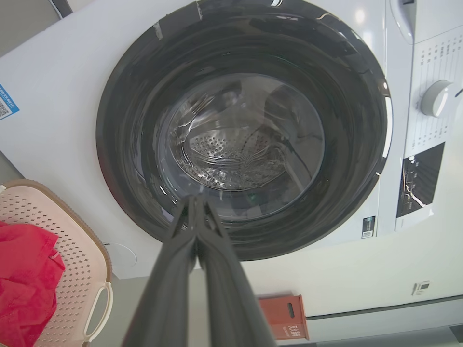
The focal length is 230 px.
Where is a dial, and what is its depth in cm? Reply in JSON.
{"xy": [441, 100], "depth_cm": 34.2}
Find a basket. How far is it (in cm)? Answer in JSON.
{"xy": [20, 201], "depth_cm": 40.6}
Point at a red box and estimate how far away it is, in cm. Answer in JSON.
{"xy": [284, 311], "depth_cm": 138.5}
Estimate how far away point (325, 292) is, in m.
1.386
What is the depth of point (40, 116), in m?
0.414
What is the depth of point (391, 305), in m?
1.412
